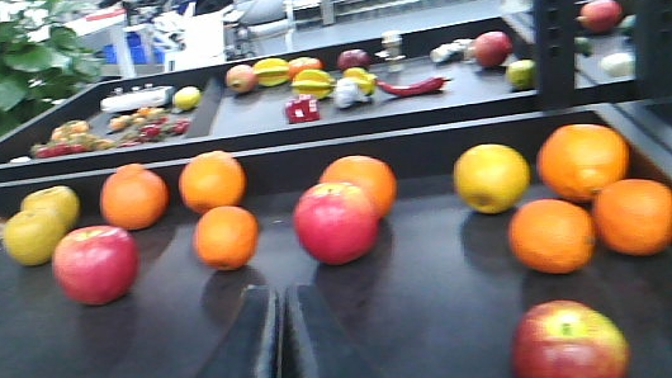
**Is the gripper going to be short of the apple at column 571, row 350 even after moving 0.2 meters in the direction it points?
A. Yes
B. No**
A. Yes

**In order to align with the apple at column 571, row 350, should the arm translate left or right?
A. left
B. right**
B. right

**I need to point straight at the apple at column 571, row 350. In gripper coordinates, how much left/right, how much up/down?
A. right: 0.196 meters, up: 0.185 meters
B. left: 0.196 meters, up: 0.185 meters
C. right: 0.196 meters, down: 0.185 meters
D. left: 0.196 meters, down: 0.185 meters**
C. right: 0.196 meters, down: 0.185 meters

